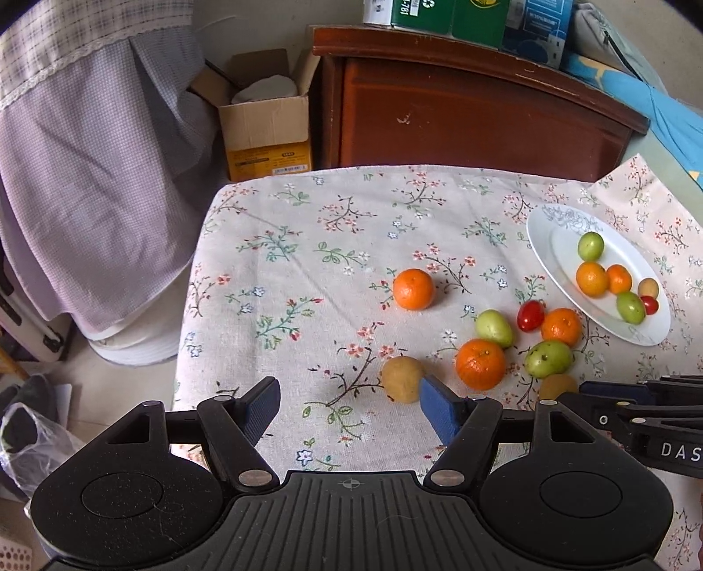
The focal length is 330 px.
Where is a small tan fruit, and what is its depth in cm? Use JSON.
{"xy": [402, 379], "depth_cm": 17.7}
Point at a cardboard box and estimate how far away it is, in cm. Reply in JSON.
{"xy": [268, 132], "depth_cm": 40.5}
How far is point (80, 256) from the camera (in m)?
0.334
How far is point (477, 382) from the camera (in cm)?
18.5
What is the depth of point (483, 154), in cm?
35.1
